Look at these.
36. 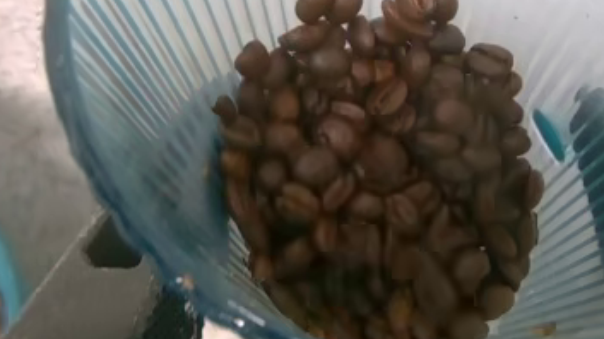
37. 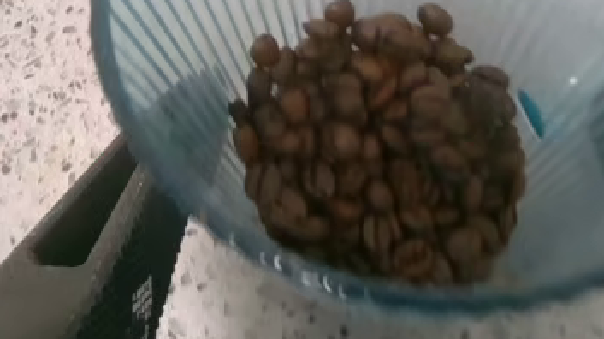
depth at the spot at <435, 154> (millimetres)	112
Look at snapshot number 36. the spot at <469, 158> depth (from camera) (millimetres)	115
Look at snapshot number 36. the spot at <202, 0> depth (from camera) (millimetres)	114
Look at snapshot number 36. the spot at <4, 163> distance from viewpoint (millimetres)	313
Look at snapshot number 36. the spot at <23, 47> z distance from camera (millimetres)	344
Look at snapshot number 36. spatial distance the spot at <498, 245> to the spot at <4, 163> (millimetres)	282
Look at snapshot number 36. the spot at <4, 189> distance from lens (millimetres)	307
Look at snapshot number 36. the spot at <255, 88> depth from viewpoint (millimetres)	122
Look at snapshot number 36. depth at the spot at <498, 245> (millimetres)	114
